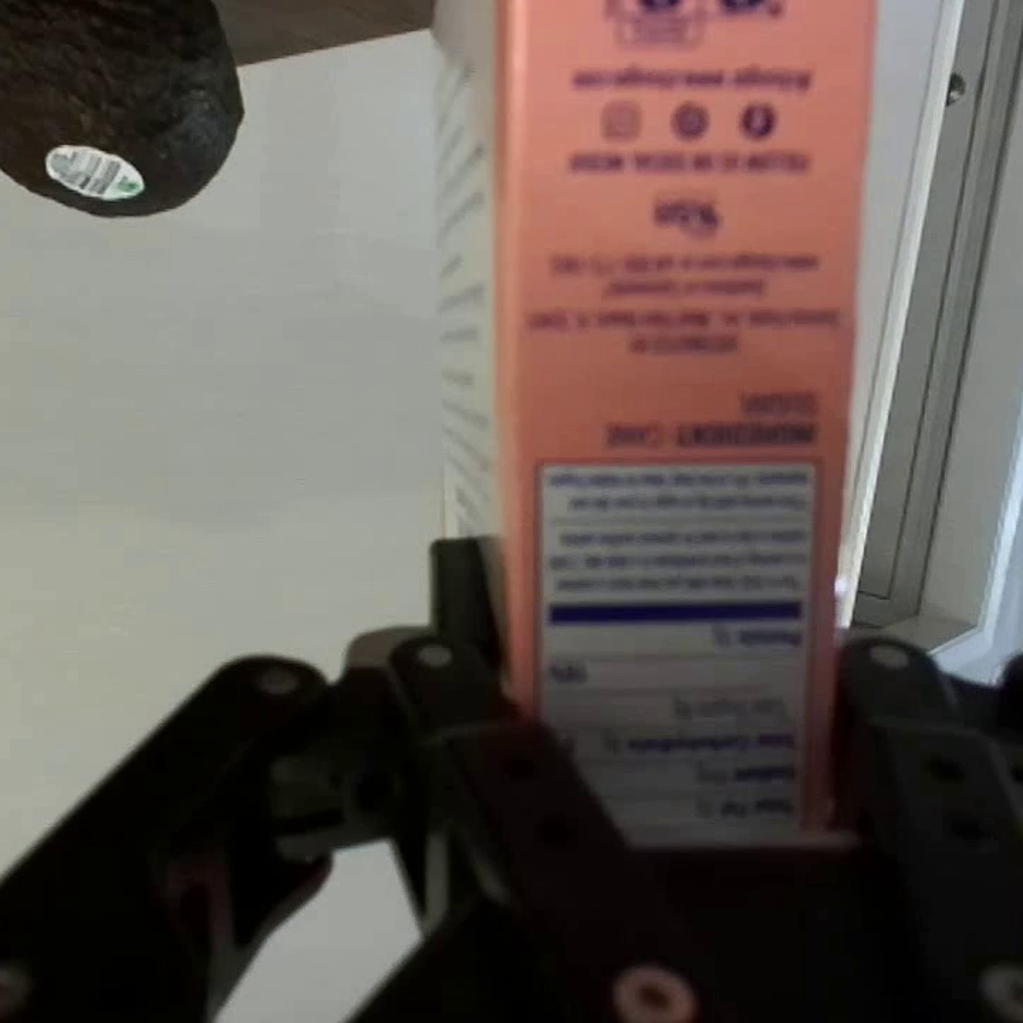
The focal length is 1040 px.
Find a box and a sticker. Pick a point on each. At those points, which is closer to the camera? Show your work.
Box: pixel (652, 122), depth: about 11.1 cm
Sticker: pixel (95, 172), depth: about 26.8 cm
Compare the depths: 11.1 < 26.8
Closer to the camera: box
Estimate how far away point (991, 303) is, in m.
2.03
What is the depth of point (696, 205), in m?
0.11
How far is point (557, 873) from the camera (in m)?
0.08
